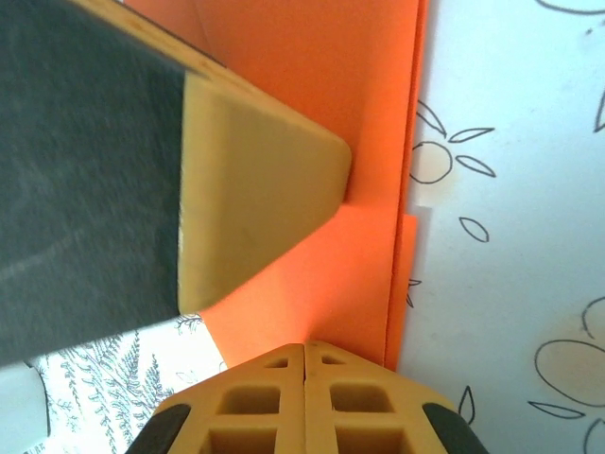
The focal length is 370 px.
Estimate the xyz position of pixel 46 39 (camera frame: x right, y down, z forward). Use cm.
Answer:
(-2.6, -1.9, 3.8)

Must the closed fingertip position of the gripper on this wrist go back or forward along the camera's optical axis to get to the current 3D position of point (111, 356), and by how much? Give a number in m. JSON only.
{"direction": "forward", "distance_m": 0.071}

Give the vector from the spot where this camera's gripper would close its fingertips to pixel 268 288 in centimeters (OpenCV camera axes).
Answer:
(-1.0, -1.8, 0.3)

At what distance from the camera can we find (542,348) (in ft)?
0.209

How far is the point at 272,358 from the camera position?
8.2 centimetres

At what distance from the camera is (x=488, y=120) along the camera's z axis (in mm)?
62

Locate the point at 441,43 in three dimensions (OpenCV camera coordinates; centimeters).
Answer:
(2.4, -3.2, 6.4)

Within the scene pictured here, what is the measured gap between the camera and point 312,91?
7.9 centimetres

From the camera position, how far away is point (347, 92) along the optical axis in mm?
74

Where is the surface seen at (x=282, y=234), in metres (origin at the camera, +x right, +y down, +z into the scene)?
(-0.004, 0.001, 0.065)

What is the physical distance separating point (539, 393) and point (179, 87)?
0.076 metres

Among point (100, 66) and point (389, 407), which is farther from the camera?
point (389, 407)

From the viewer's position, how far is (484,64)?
0.061 m

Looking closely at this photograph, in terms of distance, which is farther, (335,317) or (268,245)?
(335,317)

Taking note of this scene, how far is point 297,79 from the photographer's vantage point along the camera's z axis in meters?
0.081

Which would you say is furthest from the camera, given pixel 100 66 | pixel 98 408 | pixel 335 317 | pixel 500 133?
pixel 98 408

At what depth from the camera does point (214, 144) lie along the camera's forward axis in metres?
0.046

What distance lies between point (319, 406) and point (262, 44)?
3.00 inches

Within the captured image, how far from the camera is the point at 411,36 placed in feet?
0.216

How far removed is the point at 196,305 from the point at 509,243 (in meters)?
0.053

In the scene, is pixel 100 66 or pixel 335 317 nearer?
pixel 100 66

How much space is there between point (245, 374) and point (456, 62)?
70 mm

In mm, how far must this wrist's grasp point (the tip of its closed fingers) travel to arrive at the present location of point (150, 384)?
87

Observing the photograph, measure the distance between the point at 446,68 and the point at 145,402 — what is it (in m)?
0.162

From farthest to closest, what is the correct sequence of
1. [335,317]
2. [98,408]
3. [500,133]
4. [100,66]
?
[98,408] > [335,317] > [500,133] > [100,66]

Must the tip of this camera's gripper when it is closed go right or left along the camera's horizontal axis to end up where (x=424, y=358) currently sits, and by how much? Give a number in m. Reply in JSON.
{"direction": "right", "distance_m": 0.025}
